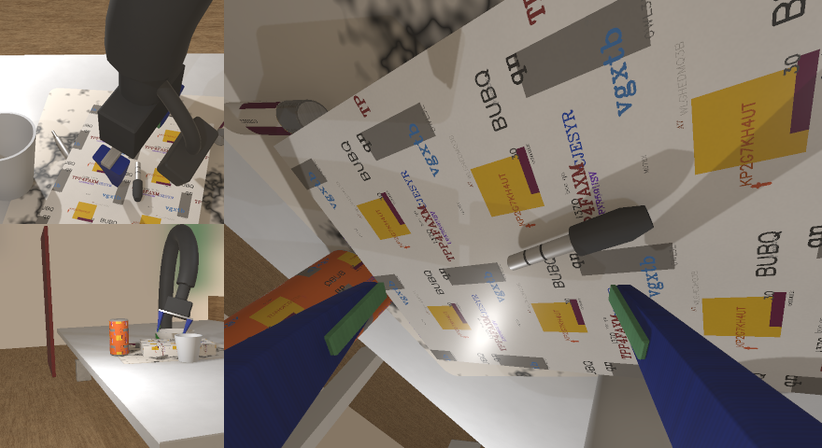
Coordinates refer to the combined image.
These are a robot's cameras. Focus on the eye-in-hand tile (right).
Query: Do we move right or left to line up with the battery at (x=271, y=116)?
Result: Left, no doubt.
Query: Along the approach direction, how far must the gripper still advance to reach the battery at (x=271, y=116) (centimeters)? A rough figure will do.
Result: Around 6cm to go.
